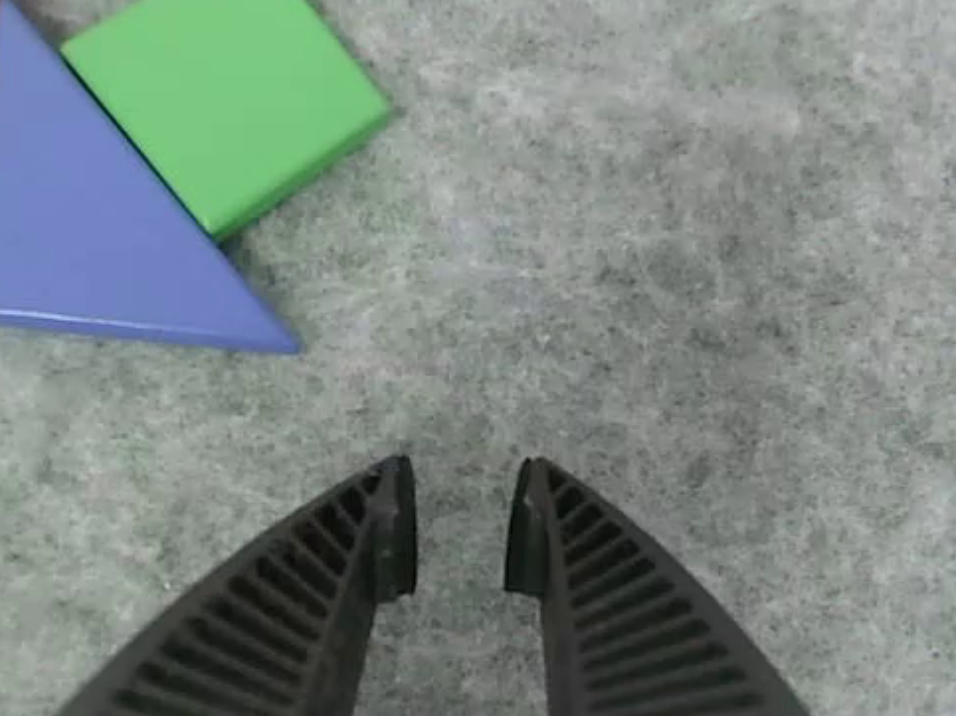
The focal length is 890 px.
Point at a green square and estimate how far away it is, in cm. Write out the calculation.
Location: (222, 76)
Endpoints: (141, 152), (315, 11)
Apparent span = sqrt((315 - 141)^2 + (152 - 11)^2) = 224 px
True span: about 3.5 cm
Distance = focal length * true span / apparent span = 890 * 3.5 / 224 = 13.9 cm
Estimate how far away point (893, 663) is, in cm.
16.2
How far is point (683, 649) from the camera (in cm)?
9.0
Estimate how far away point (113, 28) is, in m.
0.135
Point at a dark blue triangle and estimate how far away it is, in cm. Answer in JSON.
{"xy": [70, 216], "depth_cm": 12.8}
